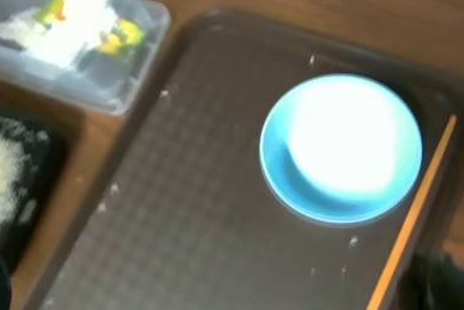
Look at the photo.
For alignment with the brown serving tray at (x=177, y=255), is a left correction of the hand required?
yes
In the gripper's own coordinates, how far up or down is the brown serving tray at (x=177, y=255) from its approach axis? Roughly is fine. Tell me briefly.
Go 7 inches down.
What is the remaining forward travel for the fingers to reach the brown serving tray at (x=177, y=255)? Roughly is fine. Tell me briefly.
Around 9 inches forward.
